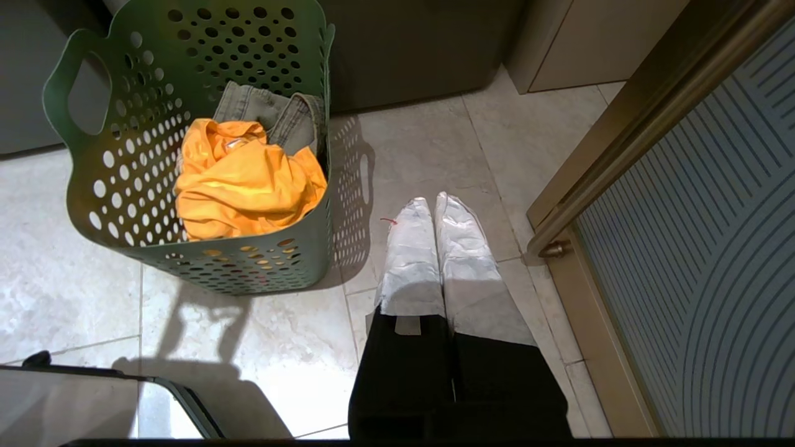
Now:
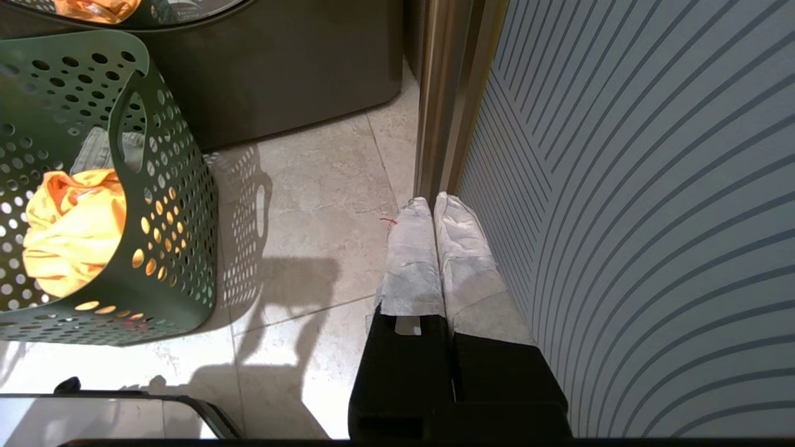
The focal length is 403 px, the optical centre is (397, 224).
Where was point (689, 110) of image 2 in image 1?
out of view
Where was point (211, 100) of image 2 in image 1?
[337, 66]
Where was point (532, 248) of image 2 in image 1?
[730, 214]
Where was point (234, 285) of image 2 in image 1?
[344, 247]
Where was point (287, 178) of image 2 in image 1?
[389, 150]
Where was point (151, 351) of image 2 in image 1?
[266, 304]
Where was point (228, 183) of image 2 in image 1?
[331, 150]
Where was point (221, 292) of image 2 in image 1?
[332, 252]
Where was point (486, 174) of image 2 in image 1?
[664, 150]
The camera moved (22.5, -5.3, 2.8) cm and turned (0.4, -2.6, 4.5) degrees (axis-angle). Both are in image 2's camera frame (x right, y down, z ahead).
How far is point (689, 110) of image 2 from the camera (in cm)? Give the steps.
Match in image 1: out of view, so can't triangulate
Depth ≈ 16.3 cm
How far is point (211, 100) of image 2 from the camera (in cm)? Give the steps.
Match in image 1: (337, 66)
Lens distortion: small
With the camera's turn undone = (337, 66) rotated by (-0.4, 2.6, -4.5) degrees = (344, 75)
Disparity in x = 344 - 211 = 133 px
Pixels from centre = 344 - 397 = -53 px
Depth = (focal length × move right - pixels from centre × move ahead) / disparity = (403 × 22.5 - (-53) × 2.8) / 133 = (9067.5 - (-148.4)) / 133 = 9215.9 / 133 = 69.3 cm
